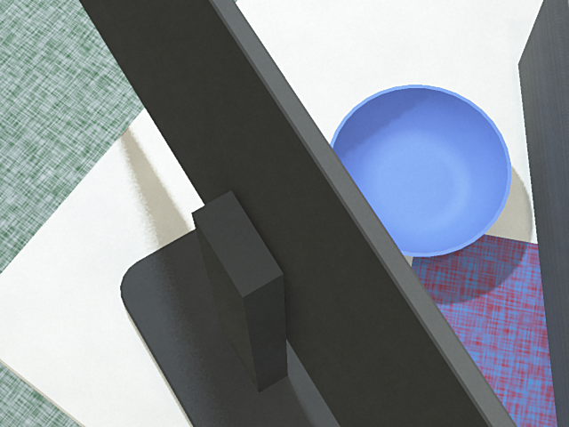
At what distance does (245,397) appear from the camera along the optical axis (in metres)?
0.861

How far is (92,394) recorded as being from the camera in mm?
875

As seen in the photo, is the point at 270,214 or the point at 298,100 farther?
the point at 270,214

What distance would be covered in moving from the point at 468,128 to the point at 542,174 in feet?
0.239

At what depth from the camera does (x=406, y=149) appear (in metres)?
0.932

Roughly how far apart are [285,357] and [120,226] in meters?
0.197

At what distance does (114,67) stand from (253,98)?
1.282 meters

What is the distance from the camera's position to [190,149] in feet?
2.326

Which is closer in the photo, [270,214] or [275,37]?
[270,214]

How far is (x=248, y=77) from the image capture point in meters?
0.438

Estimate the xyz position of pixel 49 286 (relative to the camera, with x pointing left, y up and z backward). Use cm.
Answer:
(18.4, -5.7, -90.4)

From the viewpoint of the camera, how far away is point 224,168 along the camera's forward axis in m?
0.619

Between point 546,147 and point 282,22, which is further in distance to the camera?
point 282,22

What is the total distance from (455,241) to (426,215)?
0.041m

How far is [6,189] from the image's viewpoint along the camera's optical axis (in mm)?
1636

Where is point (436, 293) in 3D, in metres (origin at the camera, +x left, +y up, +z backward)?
(-0.117, -0.062, -0.896)

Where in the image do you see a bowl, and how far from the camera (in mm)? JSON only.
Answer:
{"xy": [426, 166], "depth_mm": 927}

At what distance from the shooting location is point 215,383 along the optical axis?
865 mm
